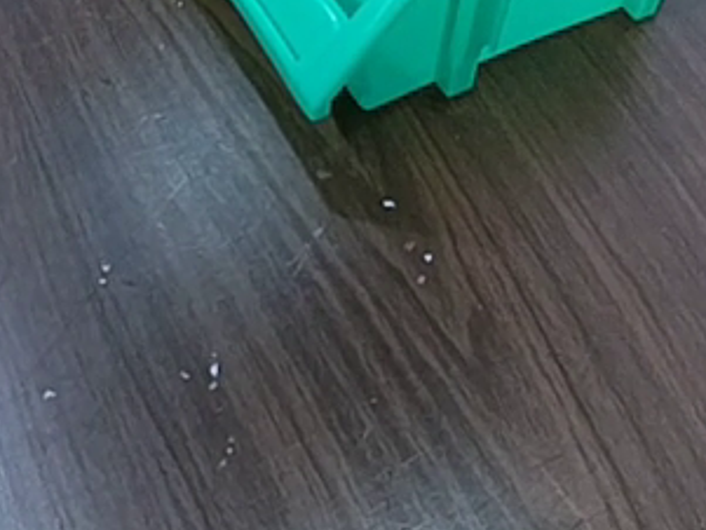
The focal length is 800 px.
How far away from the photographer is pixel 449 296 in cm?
23.6

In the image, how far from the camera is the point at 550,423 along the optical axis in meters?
0.220

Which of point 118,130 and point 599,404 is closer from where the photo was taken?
point 599,404

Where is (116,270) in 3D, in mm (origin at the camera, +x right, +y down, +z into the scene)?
(-72, 1, 237)

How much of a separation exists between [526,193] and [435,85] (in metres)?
0.051

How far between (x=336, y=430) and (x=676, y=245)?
0.415ft

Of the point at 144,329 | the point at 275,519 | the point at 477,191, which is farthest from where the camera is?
the point at 477,191

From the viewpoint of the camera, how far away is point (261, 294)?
235 mm

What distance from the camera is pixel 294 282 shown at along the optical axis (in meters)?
0.237

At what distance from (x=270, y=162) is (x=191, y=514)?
4.47 inches

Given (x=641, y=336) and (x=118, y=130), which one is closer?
(x=641, y=336)

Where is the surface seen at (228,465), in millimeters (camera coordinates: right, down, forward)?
(-34, 55, 212)

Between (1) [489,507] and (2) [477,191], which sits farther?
(2) [477,191]

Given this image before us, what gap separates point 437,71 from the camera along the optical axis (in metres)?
0.261

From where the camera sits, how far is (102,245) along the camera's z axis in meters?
0.241

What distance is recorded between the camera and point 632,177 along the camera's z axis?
0.258 meters

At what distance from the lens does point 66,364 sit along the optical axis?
0.223 m

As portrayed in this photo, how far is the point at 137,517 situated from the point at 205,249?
8.3cm

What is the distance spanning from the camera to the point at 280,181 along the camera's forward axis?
25.3 cm

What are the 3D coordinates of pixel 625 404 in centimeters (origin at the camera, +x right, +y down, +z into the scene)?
(8.0, 4.0, 22.3)

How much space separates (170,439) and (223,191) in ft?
0.267

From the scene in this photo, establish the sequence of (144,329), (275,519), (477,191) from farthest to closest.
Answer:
(477,191), (144,329), (275,519)

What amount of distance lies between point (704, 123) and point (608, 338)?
0.325ft
